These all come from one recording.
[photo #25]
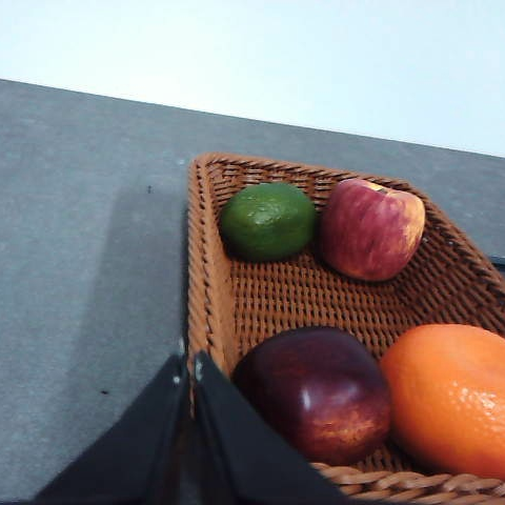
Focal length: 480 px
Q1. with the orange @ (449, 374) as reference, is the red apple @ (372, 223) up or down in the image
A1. up

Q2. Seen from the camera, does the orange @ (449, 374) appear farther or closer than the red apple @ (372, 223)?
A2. closer

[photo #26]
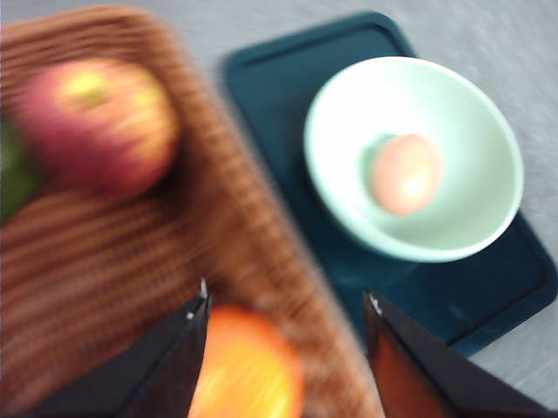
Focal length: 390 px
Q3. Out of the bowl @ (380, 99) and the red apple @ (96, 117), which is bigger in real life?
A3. bowl

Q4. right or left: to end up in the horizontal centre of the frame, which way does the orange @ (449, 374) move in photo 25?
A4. left

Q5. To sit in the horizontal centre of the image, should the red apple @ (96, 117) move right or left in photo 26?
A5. right

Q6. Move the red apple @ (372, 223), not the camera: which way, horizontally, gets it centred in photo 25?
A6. left

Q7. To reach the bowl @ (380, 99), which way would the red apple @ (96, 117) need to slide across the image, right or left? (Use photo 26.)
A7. right

